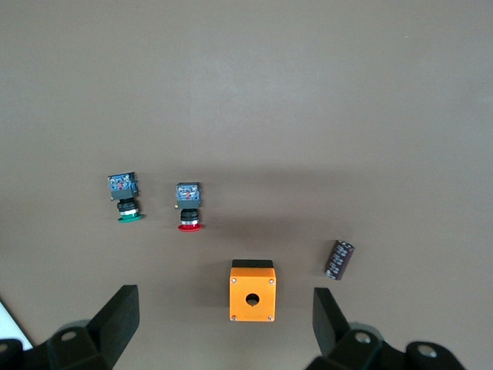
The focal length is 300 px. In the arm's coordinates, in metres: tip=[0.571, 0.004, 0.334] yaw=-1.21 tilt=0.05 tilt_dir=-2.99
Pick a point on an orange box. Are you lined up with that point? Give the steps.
Orange box: at (252, 277)
Spot straight below the gripper: (242, 188)
Offset right in the image ≈ 0.016 m
Offset up in the image ≈ -0.134 m
Image right, in the arm's axes = (cos(yaw), sin(yaw)) = (cos(-1.21), sin(-1.21)) = (0.353, -0.936)
Image up, in the arm's axes = (-sin(yaw), cos(yaw)) = (0.936, 0.353)
Move = offset right × image right + offset up × image up = 0.016 × (0.353, -0.936) + (-0.134) × (0.936, 0.353) = (-0.120, -0.062) m
Goal = tip + move = (0.571, 0.004) + (-0.120, -0.062) = (0.451, -0.058) m
Length of the move = √((-0.120)² + (-0.062)²) = 0.135 m
Lined up (within 0.02 m)? 0.135 ≥ 0.02, so no
